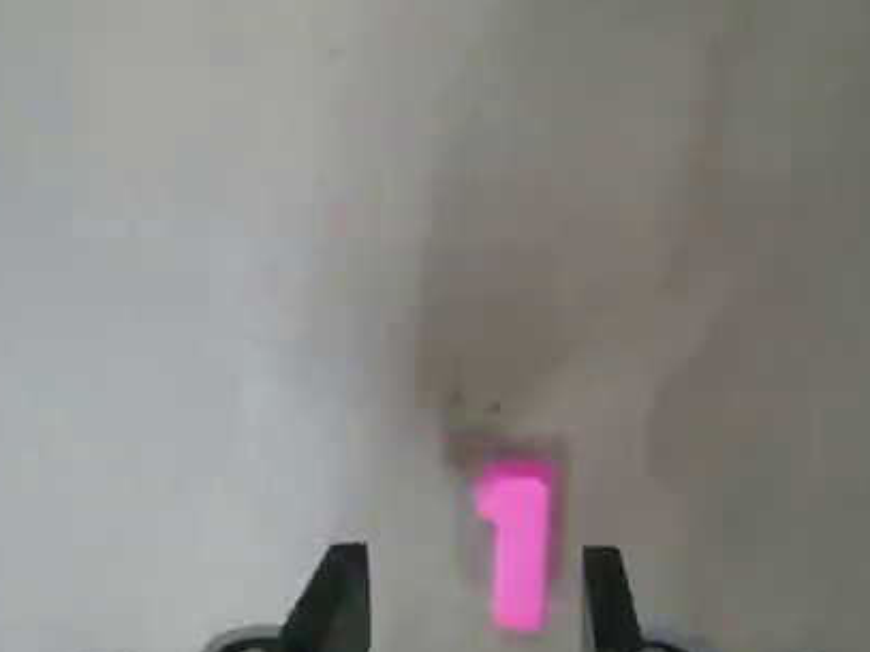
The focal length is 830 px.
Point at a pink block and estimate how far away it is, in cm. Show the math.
Position in the image: (514, 492)
Edge pixels: (505, 626), (516, 460)
Size in the image = √((516 − 505)² + (626 − 460)²) = 166 px
True size ≈ 3.6 cm
Distance = focal length × true size ÷ size in the image = 830 × 3.6 ÷ 166 = 18.0 cm
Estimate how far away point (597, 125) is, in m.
0.169
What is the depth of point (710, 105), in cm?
16.6
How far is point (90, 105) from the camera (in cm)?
17.8
